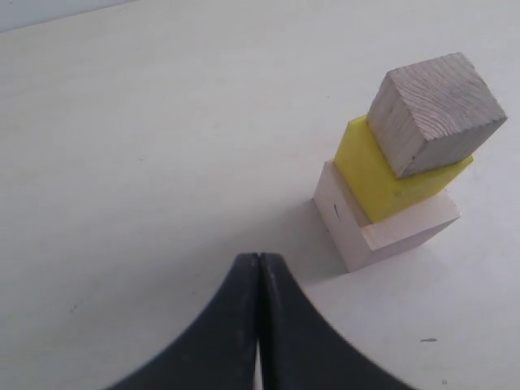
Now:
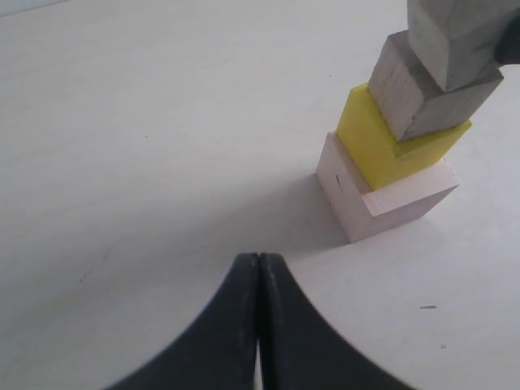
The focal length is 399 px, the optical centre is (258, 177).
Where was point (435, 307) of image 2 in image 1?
[436, 340]
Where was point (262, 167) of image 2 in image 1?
[258, 192]
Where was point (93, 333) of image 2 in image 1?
[83, 366]
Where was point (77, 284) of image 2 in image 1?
[68, 315]
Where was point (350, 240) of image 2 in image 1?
[349, 270]
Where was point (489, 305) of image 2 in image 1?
[491, 338]
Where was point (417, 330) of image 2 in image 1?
[417, 365]
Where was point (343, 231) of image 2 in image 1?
[341, 260]
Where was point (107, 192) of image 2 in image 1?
[100, 217]
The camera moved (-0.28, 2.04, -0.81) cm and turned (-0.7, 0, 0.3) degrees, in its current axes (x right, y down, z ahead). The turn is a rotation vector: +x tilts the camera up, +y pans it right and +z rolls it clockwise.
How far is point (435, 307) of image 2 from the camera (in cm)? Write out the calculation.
Match in image 1: (436, 340)
Lens distortion: small
Without the rotation = (436, 340) rotated by (0.7, 0, -0.3) degrees = (436, 333)
Disparity in y = 333 - 307 = 26 px
Pixels from centre = 333 - 177 = 156 px
Depth = (focal length * move down - pixels from centre * move ahead) / disparity = (399 * 2.04 - 156 * (-0.81)) / 26 = (813.96 - (-126.36)) / 26 = 940.32 / 26 = 36.2 cm
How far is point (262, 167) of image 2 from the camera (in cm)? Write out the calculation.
Match in image 1: (258, 192)
Lens distortion: small
Without the rotation = (258, 192) rotated by (0.7, 0, -0.3) degrees = (258, 187)
Disparity in y = 187 - 167 = 20 px
Pixels from centre = 187 - 177 = 10 px
Depth = (focal length * move down - pixels from centre * move ahead) / disparity = (399 * 2.04 - 10 * (-0.81)) / 20 = (813.96 - (-8.1)) / 20 = 822.06 / 20 = 41.1 cm
